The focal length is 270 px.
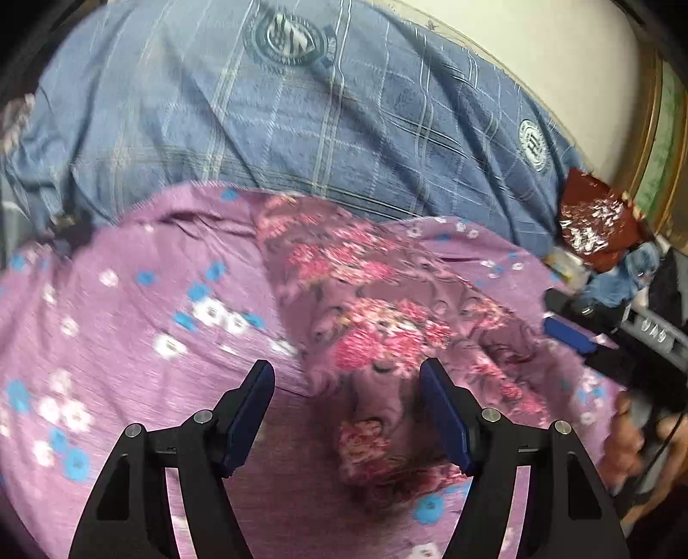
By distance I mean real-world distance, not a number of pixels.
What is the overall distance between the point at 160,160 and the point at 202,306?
22.3 centimetres

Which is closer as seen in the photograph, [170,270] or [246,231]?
[170,270]

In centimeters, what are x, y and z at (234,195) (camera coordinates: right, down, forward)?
(-14.0, -12.5, 30.2)

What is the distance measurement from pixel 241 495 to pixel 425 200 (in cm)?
45.6

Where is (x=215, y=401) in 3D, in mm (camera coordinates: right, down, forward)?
(-85, 71, 150)

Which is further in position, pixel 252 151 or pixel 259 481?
pixel 252 151

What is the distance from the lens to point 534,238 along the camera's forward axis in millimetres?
548

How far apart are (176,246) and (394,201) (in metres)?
0.319

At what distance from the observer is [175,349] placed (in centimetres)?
16.3

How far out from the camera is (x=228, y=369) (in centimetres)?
17.0

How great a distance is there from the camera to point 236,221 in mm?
301

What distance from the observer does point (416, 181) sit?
403 millimetres

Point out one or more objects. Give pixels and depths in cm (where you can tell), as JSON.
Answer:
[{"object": "small pink-flowered garment", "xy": [379, 318]}, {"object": "blue checked bedcover", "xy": [301, 121], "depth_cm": 30.6}, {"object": "dark red packet", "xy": [598, 224]}]

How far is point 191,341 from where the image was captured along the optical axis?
0.566 ft

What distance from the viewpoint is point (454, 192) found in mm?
437

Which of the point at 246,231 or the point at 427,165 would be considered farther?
the point at 427,165

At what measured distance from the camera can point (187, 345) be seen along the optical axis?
0.168m
